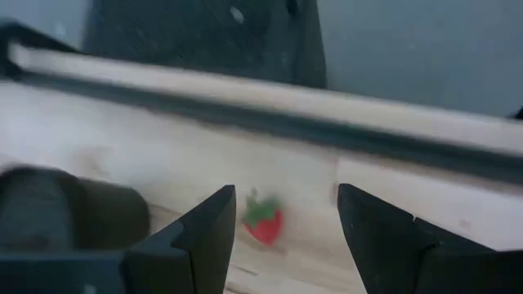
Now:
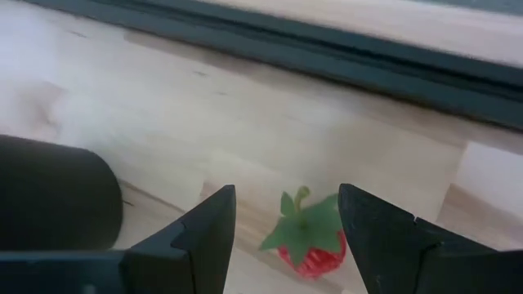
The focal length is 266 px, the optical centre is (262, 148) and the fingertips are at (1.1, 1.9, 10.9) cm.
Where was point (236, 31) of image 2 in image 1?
[218, 110]
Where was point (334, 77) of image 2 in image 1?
[272, 131]
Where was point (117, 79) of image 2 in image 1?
[144, 139]
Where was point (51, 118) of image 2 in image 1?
[99, 165]
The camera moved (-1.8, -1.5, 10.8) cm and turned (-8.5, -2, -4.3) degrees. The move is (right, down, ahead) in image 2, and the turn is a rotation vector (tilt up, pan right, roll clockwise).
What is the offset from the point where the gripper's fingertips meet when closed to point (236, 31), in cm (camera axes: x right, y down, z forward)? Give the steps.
In image 1: (218, 110)
Lens distortion: small
Without the rotation = (218, 110) rotated by (8.5, 2, 4.3) degrees = (231, 66)
Shift in y = 66 - 31 = 35 px
Pixels from centre = 66 - 148 = -82 px
Depth = (focal length × move down - pixels from centre × move ahead) / shift = (266 × (-1.5) - (-82) × 10.8) / 35 = (-399 - (-885.6)) / 35 = 486.6 / 35 = 13.9 cm
Right of the camera = (x - centre x) × depth / focal length = (236 - 262) × 13.9 / 266 = -1.4 cm
Down from the camera = (y - centre y) × depth / focal length = (31 - 148) × 13.9 / 266 = -6.1 cm
Offset = (right, down, depth) - fingertips = (-1.4, -6.1, 13.9) - (1.1, 1.9, 10.9) = (-2.5, -8.0, 3.0) cm
Would closing now pinch that exact spot? no
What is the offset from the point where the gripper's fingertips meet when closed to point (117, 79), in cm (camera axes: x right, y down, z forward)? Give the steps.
In image 1: (144, 139)
Lens distortion: small
Without the rotation = (144, 139) rotated by (8.5, 2, 4.3) degrees = (155, 91)
Shift in x = 155 - 117 = 38 px
Pixels from centre = 155 - 262 = -107 px
Depth = (focal length × move right - pixels from centre × move ahead) / shift = (266 × (-1.8) - (-107) × 10.8) / 38 = (-478.8 - (-1155.6)) / 38 = 676.8 / 38 = 17.8 cm
Right of the camera = (x - centre x) × depth / focal length = (117 - 262) × 17.8 / 266 = -9.7 cm
Down from the camera = (y - centre y) × depth / focal length = (79 - 148) × 17.8 / 266 = -4.6 cm
Offset = (right, down, depth) - fingertips = (-9.7, -4.6, 17.8) - (1.1, 1.9, 10.9) = (-10.8, -6.5, 6.9) cm
Would closing now pinch that exact spot? no
